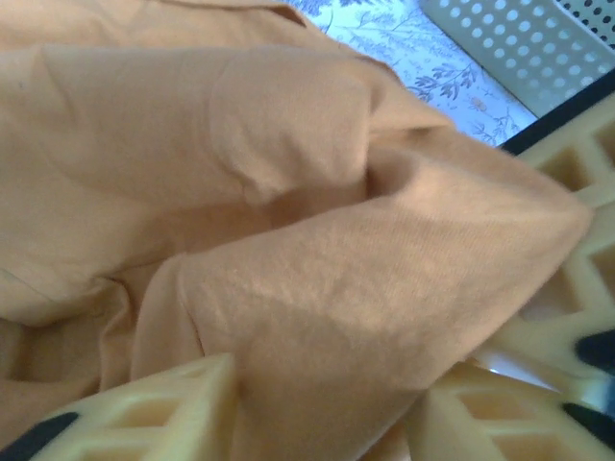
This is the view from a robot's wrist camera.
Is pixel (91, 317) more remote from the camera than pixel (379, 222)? yes
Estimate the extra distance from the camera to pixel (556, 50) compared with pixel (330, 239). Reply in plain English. The depth of pixel (556, 50) exceeds that of pixel (330, 239) by 25.4cm.
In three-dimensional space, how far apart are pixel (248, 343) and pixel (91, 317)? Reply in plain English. The distance of pixel (248, 343) from pixel (91, 317) is about 12.6cm.
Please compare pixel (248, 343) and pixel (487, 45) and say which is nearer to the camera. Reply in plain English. Of pixel (248, 343) and pixel (487, 45), nearest the camera position is pixel (248, 343).
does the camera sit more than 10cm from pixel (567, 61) yes
